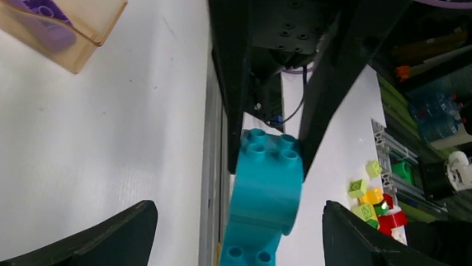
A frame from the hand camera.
Would moving the gripper leftward in the image take it from the purple lego at 57,37 toward the cyan lego at 270,175? No.
If a tape measure were stretched from the purple lego at 57,37 to the cyan lego at 270,175, which way would it unroll in the image, left or right? Right.
Swinging the camera to the left, is the tan container at 92,4 lost from view earlier or later than the middle of the current shot? Later.
